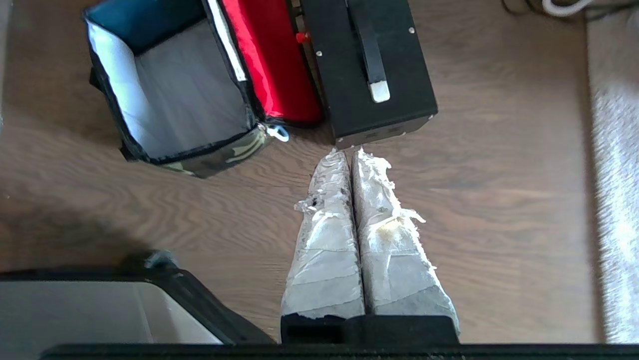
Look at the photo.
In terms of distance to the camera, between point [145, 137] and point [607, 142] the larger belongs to point [607, 142].
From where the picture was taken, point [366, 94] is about 49.4 centimeters away.
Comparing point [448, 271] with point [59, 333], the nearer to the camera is point [59, 333].
